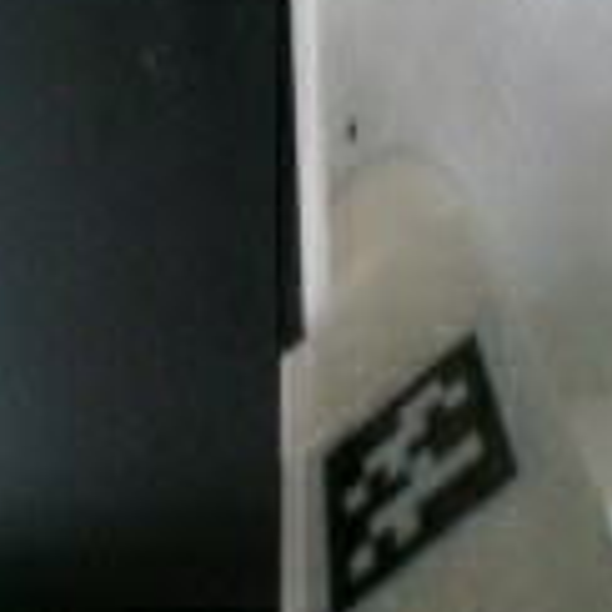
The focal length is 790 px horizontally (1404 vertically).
What distance separates pixel (233,499) from the camera? I need it in m. Answer in JSON. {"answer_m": 0.156}
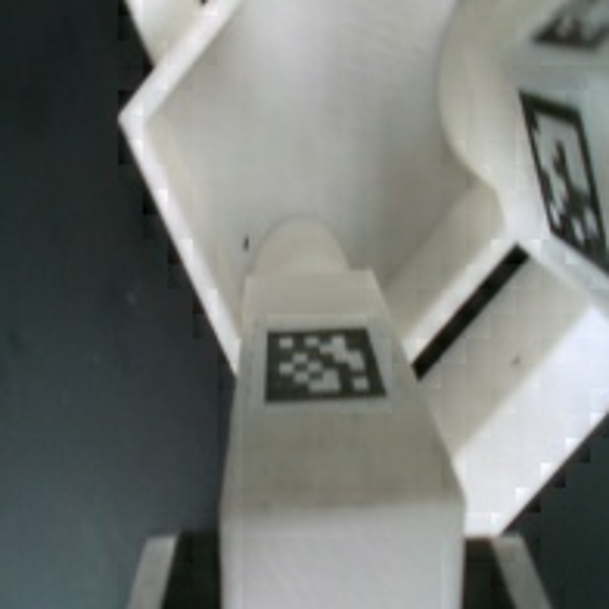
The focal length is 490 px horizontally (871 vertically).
What distance separates pixel (66,26) from the camera? I need it in m. Answer in JSON. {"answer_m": 0.134}
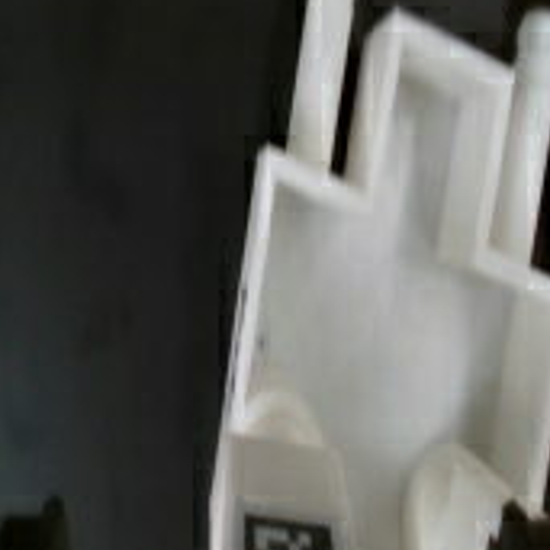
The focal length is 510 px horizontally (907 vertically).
What distance separates pixel (541,46) from the camera? I need it in m. Answer in JSON. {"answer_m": 0.172}
